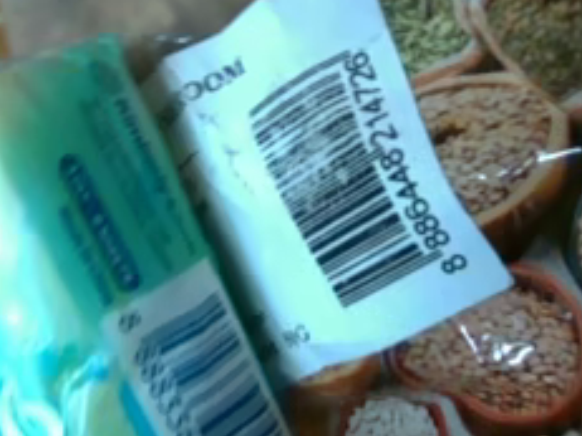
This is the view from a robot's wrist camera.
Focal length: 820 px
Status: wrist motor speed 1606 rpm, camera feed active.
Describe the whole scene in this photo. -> A teal-green package with a barcode lies on the left, next to a white label with a large black barcode. Around them on the right are bowls of grains or seeds, with shiny glare as if from clear plastic. The view is close up and somewhat blurry.
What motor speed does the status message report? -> 1606 rpm
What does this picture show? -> It shows a close-up of a teal-green package beside a white barcode label, with bowls of grains or seeds behind them.
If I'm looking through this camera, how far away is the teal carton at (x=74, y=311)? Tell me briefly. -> I'd say 8.1 cm.
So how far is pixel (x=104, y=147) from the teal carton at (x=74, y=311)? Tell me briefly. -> Around 1.8 cm.
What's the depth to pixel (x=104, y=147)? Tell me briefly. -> About 8.7 cm.
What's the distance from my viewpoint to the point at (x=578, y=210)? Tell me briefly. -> Estimated at 7.1 cm.
